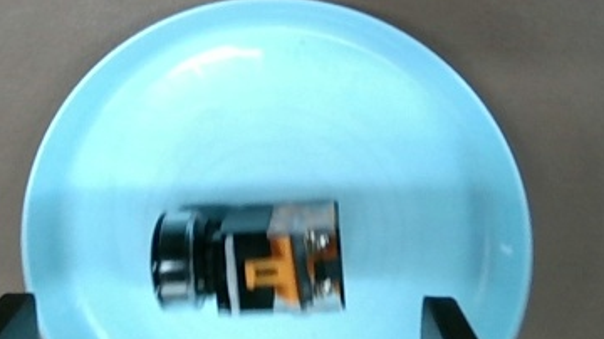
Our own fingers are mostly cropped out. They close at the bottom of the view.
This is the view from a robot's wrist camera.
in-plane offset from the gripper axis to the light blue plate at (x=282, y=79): 1.5 cm right, 5.8 cm up
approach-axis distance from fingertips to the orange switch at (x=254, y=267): 5.4 cm
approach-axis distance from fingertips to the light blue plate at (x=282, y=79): 8.1 cm
